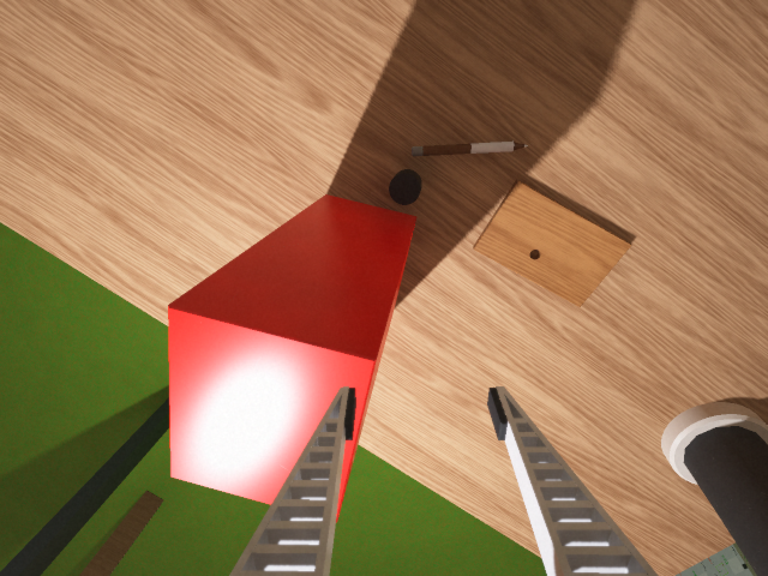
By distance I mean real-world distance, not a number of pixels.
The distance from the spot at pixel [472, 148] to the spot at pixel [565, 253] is 11.9 centimeters.
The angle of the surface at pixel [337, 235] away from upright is 0 deg.
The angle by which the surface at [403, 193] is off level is 0 deg.
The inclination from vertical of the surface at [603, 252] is 90 deg.
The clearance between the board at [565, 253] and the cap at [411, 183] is 6.4 centimeters.
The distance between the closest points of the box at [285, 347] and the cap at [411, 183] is 1.2 centimeters.
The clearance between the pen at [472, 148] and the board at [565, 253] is 2.3 centimeters.
